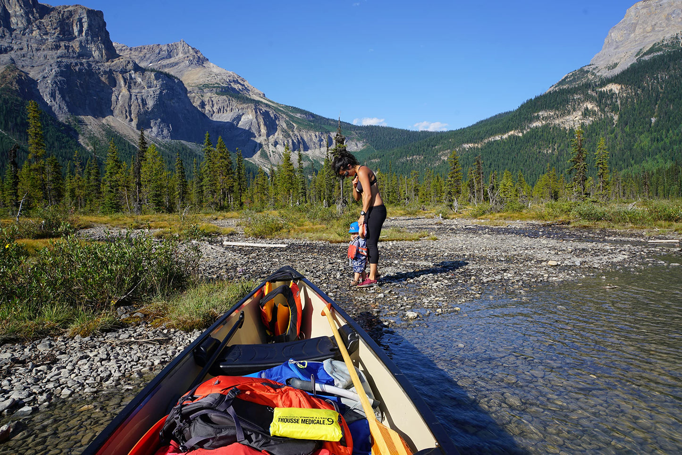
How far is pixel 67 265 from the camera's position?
507 centimetres

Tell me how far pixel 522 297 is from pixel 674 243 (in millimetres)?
11425

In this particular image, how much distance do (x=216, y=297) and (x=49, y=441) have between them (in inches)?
113

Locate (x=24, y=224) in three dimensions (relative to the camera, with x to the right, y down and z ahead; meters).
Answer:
(-14.21, -0.14, 14.70)

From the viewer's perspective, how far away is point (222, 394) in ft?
6.08

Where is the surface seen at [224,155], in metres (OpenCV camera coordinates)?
(-19.20, -11.78, 53.84)

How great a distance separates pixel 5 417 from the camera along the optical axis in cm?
285

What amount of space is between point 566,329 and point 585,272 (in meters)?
4.78

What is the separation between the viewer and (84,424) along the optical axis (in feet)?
9.18

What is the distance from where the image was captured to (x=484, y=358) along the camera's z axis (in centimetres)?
394

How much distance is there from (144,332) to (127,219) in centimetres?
2916

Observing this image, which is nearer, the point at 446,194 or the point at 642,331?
the point at 642,331

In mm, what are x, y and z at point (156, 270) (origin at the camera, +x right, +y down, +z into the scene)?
(-3299, 766, 5859)

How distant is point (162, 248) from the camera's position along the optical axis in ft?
19.7

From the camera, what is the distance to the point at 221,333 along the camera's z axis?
3.19 metres

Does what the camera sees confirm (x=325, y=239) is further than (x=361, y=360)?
Yes

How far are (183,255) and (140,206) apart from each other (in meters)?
45.5

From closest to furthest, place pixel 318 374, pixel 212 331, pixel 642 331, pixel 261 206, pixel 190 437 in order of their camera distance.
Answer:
pixel 190 437
pixel 318 374
pixel 212 331
pixel 642 331
pixel 261 206

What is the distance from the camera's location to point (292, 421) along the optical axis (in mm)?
1683

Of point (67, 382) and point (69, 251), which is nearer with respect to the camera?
point (67, 382)

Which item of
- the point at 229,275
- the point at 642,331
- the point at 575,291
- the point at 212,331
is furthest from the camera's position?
the point at 229,275

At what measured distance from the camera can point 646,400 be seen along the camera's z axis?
3012 millimetres

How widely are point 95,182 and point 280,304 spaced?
69481 millimetres
